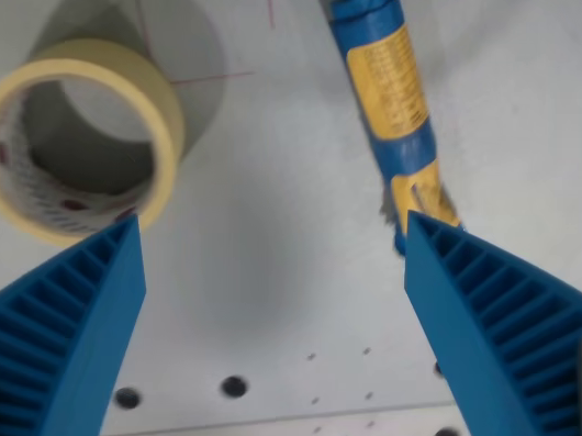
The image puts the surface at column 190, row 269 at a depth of 39.9 cm.
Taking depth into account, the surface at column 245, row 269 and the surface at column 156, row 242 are 5.6 cm apart.
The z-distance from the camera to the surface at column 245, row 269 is 40.1 cm.
